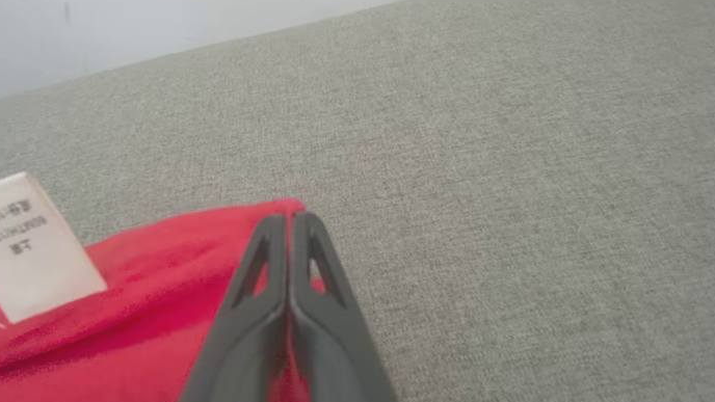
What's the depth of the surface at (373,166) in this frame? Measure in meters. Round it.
About 0.20 meters from the camera.

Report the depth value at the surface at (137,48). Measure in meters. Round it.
0.47 meters or so.

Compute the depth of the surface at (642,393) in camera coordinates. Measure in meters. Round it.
It's 0.13 meters away.

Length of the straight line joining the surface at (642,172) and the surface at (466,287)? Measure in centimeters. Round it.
Around 8 centimeters.

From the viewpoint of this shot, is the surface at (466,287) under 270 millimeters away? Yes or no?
Yes

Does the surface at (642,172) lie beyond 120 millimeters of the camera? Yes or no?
Yes

